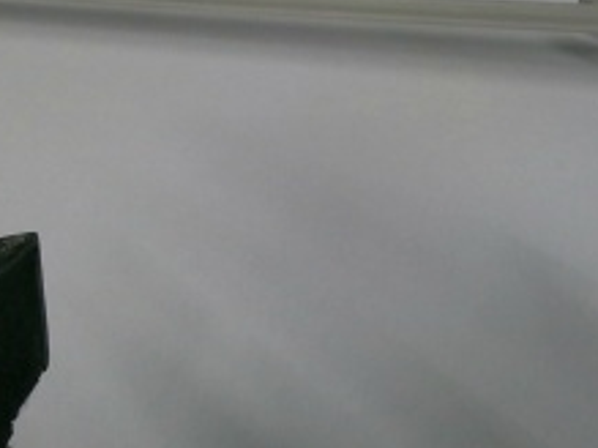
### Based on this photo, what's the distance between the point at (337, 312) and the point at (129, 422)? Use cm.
5.2 cm.

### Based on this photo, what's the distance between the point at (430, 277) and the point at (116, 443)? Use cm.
7.9 cm.

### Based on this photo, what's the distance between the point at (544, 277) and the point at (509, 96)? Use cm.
5.9 cm.

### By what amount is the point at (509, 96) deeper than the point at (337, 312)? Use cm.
3.4 cm.

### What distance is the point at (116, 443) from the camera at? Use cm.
12.5 cm.

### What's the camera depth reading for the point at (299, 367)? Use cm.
13.2 cm.

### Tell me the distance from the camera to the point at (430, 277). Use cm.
14.2 cm.

